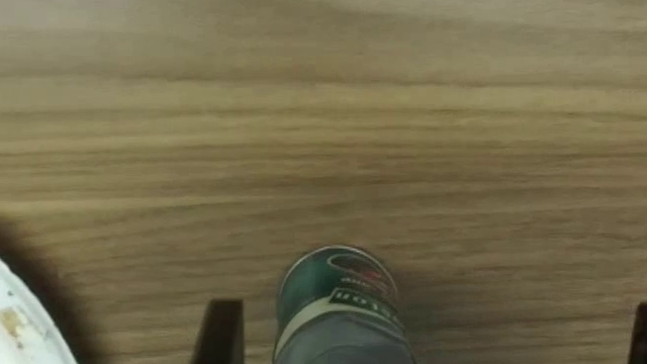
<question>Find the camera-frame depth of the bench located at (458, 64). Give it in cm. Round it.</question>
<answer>I'd estimate 25 centimeters.</answer>
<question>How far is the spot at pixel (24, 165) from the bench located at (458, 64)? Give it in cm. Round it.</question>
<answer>The distance is about 15 centimeters.</answer>
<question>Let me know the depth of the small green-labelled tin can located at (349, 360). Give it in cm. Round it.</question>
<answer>The camera is 20 centimeters from the small green-labelled tin can located at (349, 360).</answer>
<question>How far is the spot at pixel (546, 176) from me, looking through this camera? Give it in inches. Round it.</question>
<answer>About 10 inches from the camera.</answer>
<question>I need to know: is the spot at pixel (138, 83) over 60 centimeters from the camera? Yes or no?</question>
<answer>No.</answer>
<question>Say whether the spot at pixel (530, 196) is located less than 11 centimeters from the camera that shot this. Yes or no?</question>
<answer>No.</answer>
